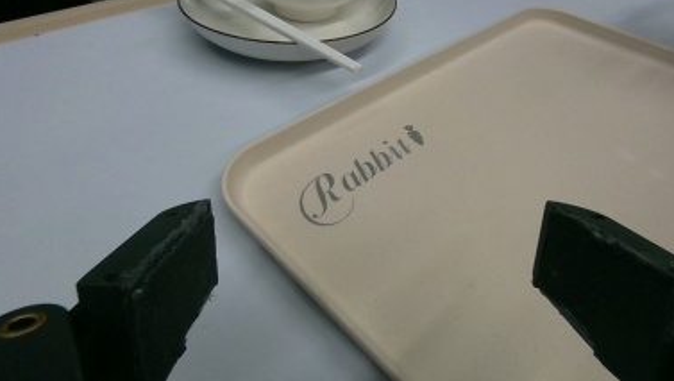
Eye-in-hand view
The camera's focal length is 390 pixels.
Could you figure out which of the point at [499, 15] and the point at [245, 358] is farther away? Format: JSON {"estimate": "point at [499, 15]"}
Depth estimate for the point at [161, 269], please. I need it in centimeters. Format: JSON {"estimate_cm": 6.9}
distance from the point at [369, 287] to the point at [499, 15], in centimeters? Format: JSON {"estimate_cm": 35.6}
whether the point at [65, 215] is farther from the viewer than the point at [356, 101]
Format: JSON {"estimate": false}
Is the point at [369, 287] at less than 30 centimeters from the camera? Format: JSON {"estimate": true}
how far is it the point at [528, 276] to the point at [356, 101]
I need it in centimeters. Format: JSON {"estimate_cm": 15.1}
